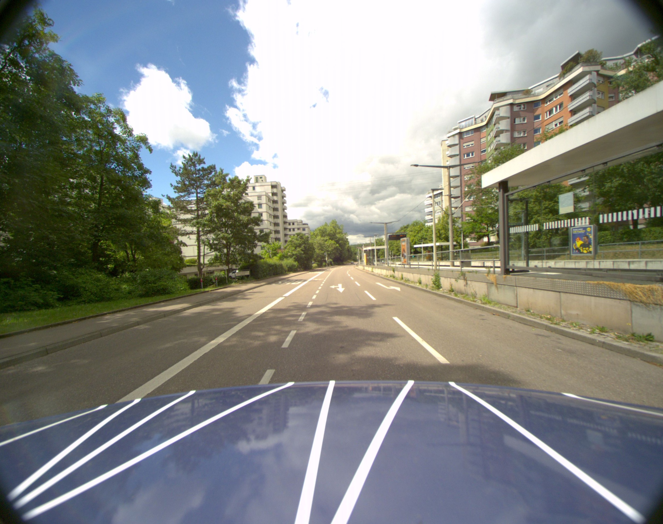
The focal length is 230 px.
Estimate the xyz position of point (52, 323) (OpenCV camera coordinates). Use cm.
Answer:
(-798, 168, 664)

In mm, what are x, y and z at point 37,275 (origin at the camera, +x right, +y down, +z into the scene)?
(-14590, 529, 11496)

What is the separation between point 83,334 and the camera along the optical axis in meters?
5.81

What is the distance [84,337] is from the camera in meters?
5.56

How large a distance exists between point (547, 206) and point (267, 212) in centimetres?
6986

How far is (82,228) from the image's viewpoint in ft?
40.7

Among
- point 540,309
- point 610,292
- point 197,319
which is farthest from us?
point 197,319

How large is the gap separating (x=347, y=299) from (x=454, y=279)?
4.52 meters

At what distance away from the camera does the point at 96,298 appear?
12191mm

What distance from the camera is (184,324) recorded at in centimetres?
703

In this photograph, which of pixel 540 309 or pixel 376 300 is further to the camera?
pixel 376 300

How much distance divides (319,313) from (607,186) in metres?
31.5

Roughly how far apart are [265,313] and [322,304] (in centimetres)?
229

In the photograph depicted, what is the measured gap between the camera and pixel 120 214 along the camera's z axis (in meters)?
14.4

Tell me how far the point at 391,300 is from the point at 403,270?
24.9ft

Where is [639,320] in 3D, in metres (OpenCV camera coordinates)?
(4.93, 0.89, 3.75)

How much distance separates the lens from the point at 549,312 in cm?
531

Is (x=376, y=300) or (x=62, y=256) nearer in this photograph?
(x=376, y=300)

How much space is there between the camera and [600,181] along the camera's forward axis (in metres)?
25.3

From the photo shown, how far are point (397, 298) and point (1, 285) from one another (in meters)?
15.3

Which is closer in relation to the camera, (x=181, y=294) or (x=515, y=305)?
(x=515, y=305)

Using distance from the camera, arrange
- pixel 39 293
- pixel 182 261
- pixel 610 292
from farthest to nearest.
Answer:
pixel 182 261 > pixel 39 293 > pixel 610 292

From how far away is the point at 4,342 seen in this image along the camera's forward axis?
521 cm
